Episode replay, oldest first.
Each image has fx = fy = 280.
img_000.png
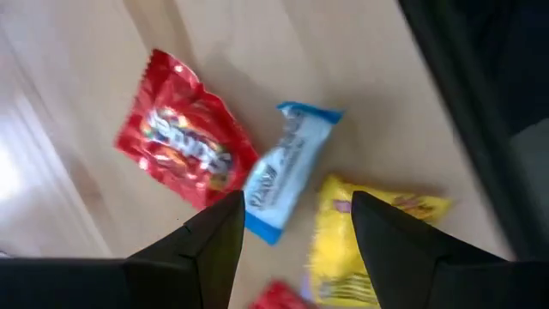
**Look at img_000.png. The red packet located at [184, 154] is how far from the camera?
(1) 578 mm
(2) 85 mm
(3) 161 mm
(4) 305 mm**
(3) 161 mm

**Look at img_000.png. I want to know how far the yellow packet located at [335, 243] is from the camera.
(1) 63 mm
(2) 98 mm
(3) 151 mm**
(3) 151 mm

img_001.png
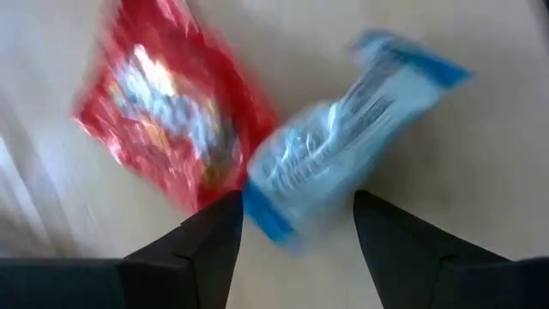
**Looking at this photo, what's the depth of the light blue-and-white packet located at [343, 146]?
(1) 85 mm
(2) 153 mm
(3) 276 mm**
(1) 85 mm

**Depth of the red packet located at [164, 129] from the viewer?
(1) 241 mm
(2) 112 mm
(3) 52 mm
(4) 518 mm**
(2) 112 mm

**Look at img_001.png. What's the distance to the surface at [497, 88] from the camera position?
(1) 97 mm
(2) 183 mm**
(1) 97 mm

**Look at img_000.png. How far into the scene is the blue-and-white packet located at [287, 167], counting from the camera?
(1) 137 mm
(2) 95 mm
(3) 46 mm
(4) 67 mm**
(1) 137 mm

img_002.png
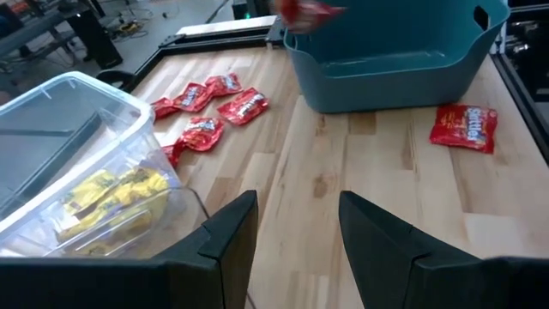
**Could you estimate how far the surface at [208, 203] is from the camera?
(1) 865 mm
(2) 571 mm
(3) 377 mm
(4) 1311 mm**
(3) 377 mm

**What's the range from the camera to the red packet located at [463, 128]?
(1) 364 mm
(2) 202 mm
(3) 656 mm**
(1) 364 mm

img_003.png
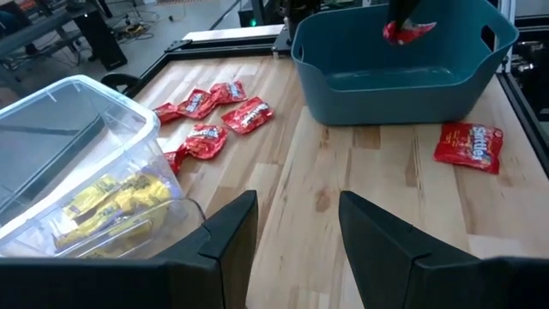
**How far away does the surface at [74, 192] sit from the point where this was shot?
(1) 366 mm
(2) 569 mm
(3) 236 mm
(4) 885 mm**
(3) 236 mm

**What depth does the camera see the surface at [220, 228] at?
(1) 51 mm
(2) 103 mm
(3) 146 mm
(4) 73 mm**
(4) 73 mm

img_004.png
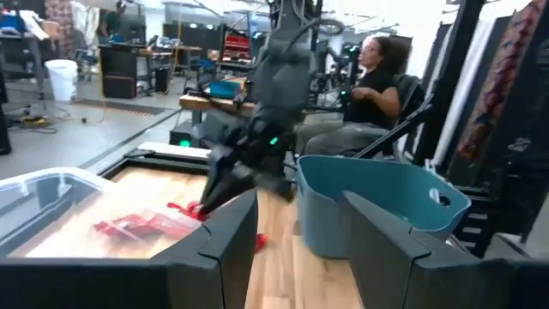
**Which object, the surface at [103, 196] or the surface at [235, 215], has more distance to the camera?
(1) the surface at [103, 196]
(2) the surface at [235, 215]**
(1) the surface at [103, 196]

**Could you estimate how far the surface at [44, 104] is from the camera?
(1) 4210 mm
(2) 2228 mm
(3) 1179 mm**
(1) 4210 mm

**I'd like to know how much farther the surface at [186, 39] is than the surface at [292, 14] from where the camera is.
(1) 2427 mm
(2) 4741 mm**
(2) 4741 mm

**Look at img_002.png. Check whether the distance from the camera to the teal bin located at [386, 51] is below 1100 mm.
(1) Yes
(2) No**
(1) Yes

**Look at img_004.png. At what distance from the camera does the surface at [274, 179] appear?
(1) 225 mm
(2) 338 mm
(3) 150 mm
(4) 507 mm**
(2) 338 mm

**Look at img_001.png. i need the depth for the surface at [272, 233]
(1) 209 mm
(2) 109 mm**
(2) 109 mm

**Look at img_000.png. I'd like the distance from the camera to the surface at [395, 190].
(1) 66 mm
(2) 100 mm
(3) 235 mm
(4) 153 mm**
(4) 153 mm

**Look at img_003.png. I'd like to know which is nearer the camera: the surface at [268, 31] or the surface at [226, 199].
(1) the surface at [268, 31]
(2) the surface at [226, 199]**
(2) the surface at [226, 199]

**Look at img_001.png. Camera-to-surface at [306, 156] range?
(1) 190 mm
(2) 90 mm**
(2) 90 mm

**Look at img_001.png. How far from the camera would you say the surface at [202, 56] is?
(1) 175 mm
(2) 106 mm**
(2) 106 mm

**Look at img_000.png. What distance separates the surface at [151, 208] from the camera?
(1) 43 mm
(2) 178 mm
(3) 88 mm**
(2) 178 mm

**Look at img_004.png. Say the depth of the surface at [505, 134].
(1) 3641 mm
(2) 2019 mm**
(2) 2019 mm

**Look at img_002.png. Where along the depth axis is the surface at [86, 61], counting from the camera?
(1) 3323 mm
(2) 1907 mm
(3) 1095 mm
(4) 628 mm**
(1) 3323 mm

